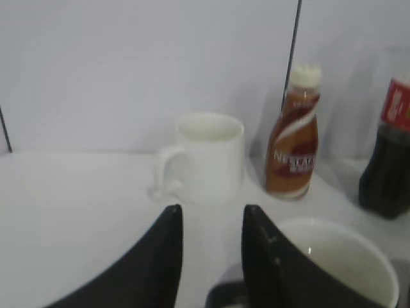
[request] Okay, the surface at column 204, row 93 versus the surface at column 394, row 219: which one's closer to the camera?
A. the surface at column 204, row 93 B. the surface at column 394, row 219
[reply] B
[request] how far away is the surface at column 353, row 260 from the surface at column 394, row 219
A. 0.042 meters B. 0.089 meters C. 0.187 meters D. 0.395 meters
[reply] C
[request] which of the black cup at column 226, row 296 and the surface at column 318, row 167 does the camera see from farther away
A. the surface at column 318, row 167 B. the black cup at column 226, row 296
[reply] A
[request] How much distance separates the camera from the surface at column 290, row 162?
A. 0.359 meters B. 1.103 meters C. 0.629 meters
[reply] A
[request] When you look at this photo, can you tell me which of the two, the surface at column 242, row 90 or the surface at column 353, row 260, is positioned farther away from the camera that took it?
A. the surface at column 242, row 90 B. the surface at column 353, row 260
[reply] A
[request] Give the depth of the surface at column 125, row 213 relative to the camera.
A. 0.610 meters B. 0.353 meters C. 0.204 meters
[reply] B
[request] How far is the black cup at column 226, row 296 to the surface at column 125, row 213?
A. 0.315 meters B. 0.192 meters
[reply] B
